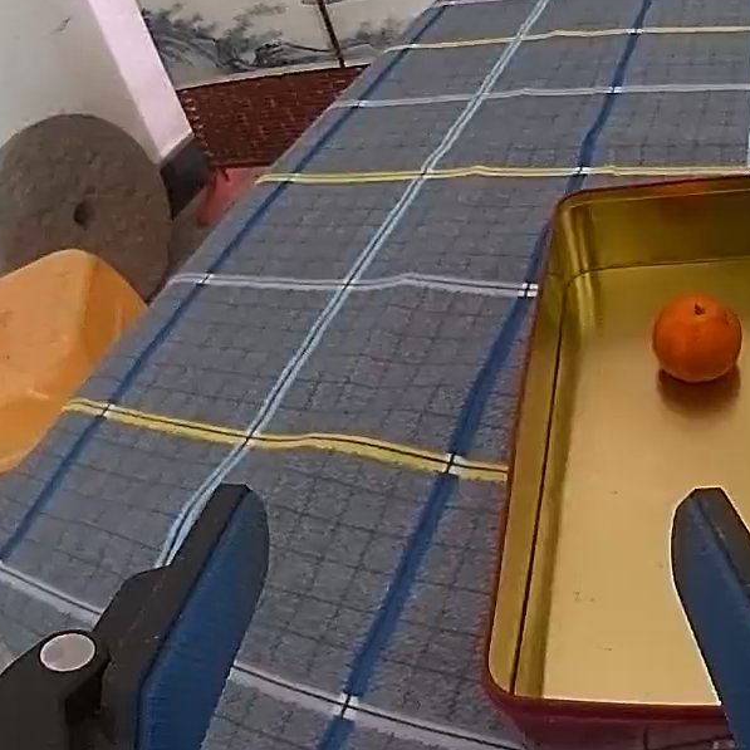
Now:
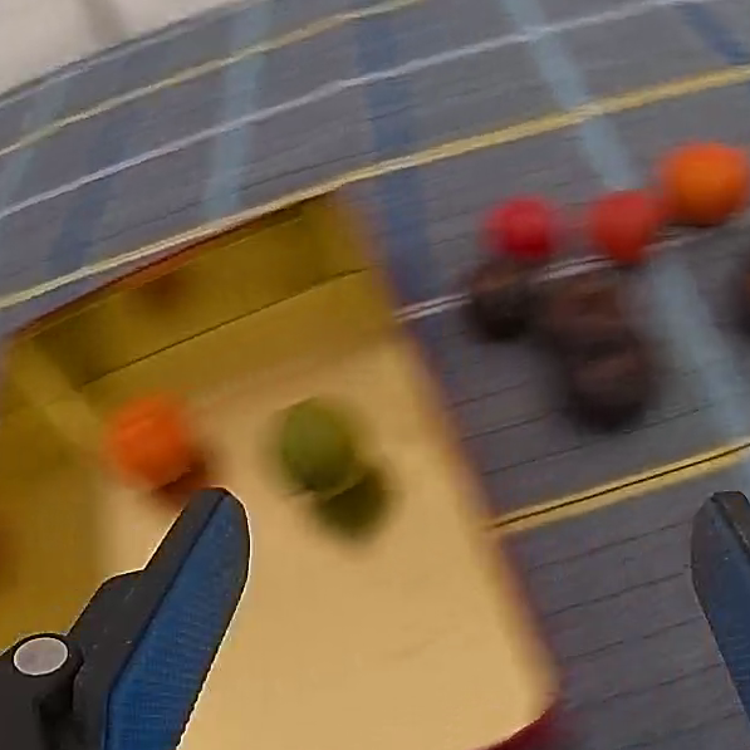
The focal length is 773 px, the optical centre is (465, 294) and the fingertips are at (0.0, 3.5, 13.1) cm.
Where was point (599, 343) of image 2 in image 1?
out of view
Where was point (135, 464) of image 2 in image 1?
[675, 353]
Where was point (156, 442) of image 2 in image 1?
[712, 337]
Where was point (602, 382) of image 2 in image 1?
out of view
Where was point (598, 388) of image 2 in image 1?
out of view
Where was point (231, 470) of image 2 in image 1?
out of view
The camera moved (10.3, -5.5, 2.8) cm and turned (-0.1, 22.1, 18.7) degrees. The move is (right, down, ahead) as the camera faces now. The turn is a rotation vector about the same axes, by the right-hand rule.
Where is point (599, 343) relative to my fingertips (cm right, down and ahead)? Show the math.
Match in image 1: out of view, so can't triangulate
Depth by eye ≈ 27.3 cm
Right of the camera = (x - centre x) × depth / focal length = (599 - 465) × 27.3 / 773 = 4.7 cm
Down from the camera = (y - centre y) × depth / focal length = (343 - 294) × 27.3 / 773 = 1.7 cm
Offset = (right, down, depth) - fingertips = (4.7, 1.7, 27.3) - (0.0, 3.5, 13.1) = (4.7, -1.8, 14.2) cm
Between the fingers? no
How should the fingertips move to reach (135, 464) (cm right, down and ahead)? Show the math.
Match in image 1: (675, 353)
Lens distortion: too large to triangulate
Depth by eye ≈ 27.8 cm
Right of the camera ≈ -12.9 cm
Down from the camera ≈ 6.6 cm
Offset = (right, down, depth) - fingertips = (-12.9, 6.6, 27.8) - (0.0, 3.5, 13.1) = (-12.9, 3.1, 14.7) cm
Between the fingers? no
